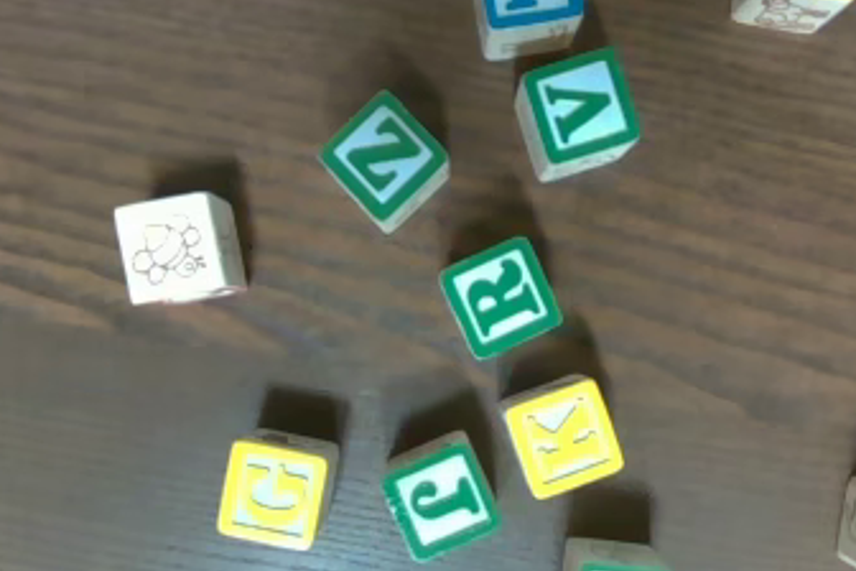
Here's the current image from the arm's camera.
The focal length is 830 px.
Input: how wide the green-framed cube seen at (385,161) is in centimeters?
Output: 3.3
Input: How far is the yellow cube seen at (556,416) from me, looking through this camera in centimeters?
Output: 25.6
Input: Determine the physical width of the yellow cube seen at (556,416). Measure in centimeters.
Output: 3.0
